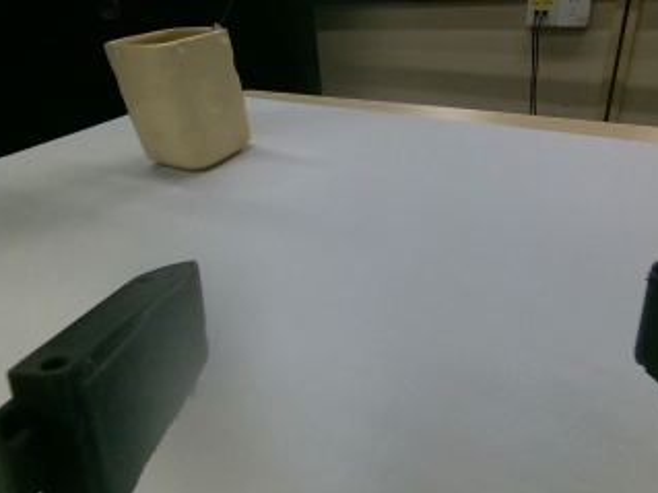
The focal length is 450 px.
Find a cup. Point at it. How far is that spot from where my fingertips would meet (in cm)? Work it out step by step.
Where the fingertips would meet: at (414, 272), depth ~ 11.2 cm
Cup: at (172, 64), depth ~ 35.2 cm
Ahead = object depth - fingertip depth = 35.2 - 11.2 = 24.0 cm
Right of the fingertips ~ -17.2 cm
Down from the fingertips ~ -15.0 cm
Total distance = sqrt(ahead**2 + right**2 + down**2) = sqrt(24.0**2 + (-17.2)**2 + (-15.0)**2) = 33.1 cm
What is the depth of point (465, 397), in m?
0.181
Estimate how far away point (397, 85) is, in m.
1.649
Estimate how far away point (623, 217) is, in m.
0.279
